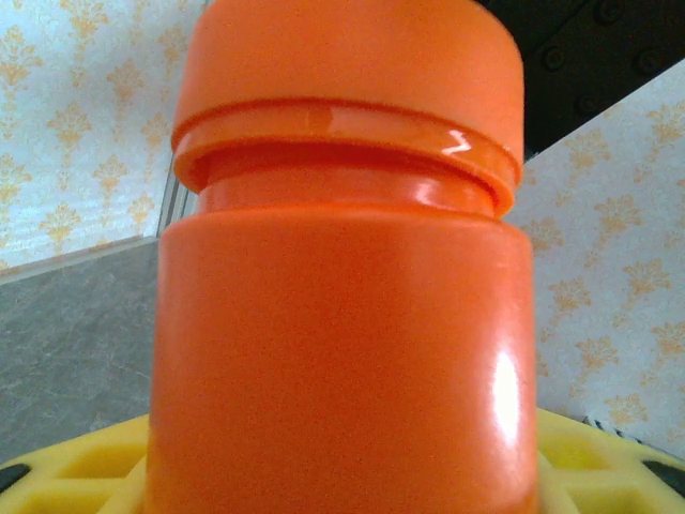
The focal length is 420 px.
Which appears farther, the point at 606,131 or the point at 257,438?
the point at 606,131

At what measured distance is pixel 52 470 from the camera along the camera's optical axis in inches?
2.39

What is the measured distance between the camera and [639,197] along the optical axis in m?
0.540

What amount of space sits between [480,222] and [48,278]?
1.814 ft

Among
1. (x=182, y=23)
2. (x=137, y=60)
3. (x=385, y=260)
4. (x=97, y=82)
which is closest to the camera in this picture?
(x=385, y=260)

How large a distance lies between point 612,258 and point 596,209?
0.233 feet

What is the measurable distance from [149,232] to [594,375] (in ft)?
2.396

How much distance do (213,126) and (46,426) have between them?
0.358 m

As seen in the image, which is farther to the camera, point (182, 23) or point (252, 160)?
point (182, 23)

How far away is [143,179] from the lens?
0.644m

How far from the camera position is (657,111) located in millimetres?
515

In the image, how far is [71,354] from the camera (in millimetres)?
384

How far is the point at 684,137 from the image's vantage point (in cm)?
51.2

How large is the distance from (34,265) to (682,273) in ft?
2.687

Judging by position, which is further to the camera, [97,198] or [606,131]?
[97,198]

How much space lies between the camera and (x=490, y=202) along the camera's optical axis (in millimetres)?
63

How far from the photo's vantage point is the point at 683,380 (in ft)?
1.875

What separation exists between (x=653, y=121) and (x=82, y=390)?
2.266 feet

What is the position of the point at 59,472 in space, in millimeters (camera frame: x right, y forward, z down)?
(-40, 61, 31)

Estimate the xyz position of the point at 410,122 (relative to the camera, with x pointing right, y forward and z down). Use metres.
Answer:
(0.009, 0.051, -0.016)

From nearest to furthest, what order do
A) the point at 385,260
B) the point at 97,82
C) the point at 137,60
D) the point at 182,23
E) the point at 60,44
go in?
the point at 385,260 → the point at 60,44 → the point at 97,82 → the point at 137,60 → the point at 182,23

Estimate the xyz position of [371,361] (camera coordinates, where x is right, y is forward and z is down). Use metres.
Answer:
(0.004, 0.048, 0.012)

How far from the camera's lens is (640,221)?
1.787ft
